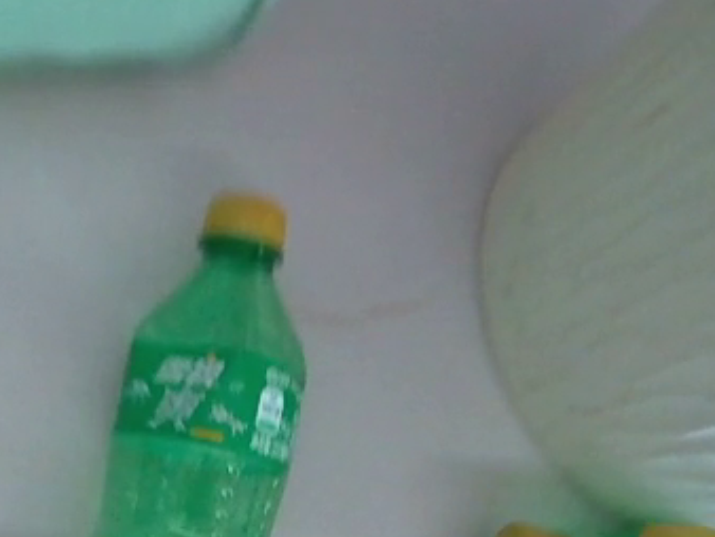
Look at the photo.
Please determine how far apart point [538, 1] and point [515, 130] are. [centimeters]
7.6 cm.

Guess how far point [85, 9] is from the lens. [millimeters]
274 mm.

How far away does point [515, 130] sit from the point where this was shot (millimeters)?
398 mm.

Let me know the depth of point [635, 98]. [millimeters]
273 mm.

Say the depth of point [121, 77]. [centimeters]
33.6 cm.

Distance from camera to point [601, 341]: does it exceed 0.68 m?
Nope.

